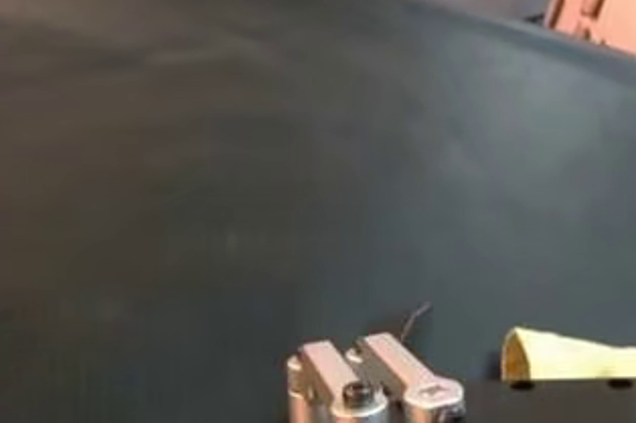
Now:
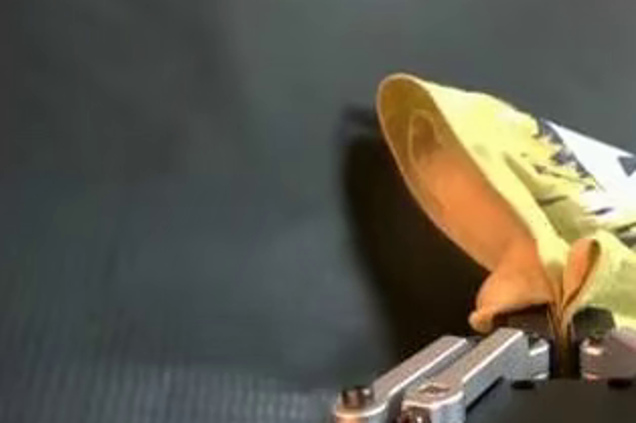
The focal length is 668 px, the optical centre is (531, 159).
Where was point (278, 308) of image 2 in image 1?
out of view
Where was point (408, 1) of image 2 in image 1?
[530, 240]
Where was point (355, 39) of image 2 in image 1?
[472, 305]
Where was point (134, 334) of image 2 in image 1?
out of view
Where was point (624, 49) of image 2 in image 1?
out of view
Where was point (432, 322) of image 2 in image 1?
out of view
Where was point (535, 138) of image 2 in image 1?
out of view
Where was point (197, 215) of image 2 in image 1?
out of view
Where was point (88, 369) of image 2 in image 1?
out of view
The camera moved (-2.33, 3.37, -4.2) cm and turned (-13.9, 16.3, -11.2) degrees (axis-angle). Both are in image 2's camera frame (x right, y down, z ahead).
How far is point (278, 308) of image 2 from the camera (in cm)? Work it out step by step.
Same point in image 1: out of view, so can't triangulate
Depth ≈ 19.4 cm
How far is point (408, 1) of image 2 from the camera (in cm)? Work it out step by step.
Same point in image 1: (530, 240)
Lens distortion: small
Without the rotation = (530, 240) rotated by (13.9, -16.3, 11.2) degrees = (334, 56)
Disparity in x = 334 − 408 = -74 px
Pixels from centre = 334 − 531 = -197 px
Depth = (focal length × move right − pixels from centre × move ahead) ÷ disparity = (668 × (-2.33) − (-197) × (-4.2)) ÷ (-74) = (-1556.44 − 827.4) ÷ (-74) = -2383.84 ÷ (-74) = 32.2 cm
